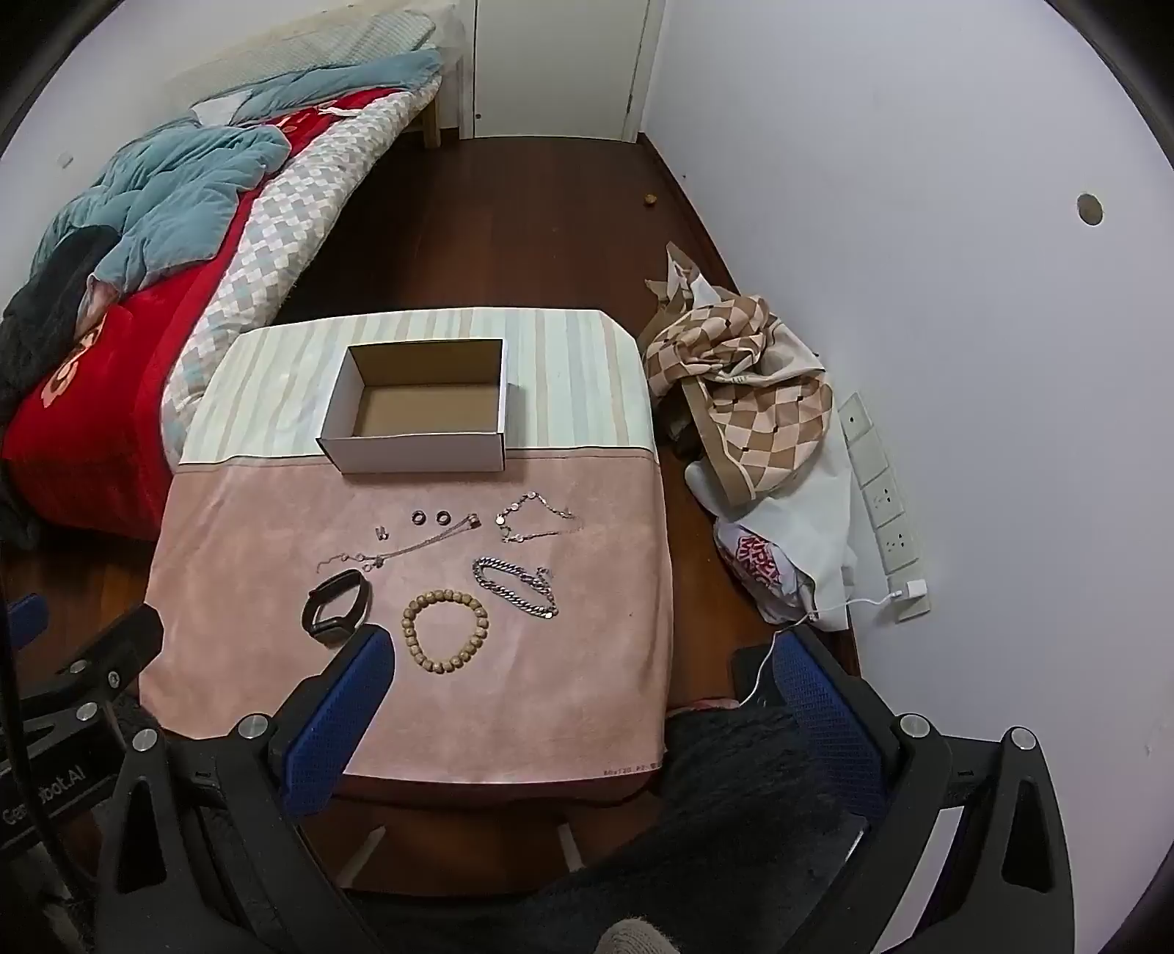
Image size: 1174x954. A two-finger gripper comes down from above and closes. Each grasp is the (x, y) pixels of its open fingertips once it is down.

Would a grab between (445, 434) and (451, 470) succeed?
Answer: Yes

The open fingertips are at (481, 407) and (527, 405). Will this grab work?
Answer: Yes

